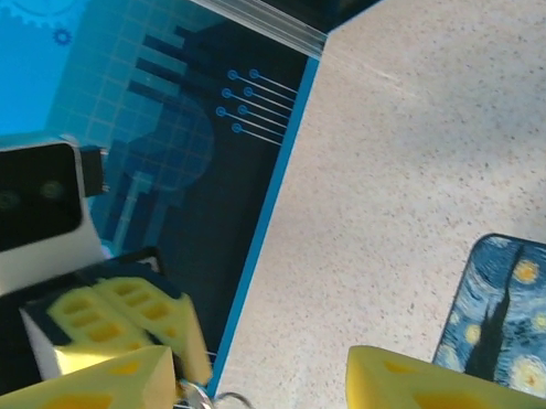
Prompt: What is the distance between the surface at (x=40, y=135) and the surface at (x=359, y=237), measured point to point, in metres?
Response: About 0.399 m apart.

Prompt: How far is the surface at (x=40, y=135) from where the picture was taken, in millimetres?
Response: 175 mm.

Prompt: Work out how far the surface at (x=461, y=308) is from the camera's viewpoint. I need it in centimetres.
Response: It's roughly 26.5 cm from the lens.

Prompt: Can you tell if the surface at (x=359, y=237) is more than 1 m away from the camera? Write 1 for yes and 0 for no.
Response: 0

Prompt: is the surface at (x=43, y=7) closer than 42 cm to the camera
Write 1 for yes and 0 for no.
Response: 0

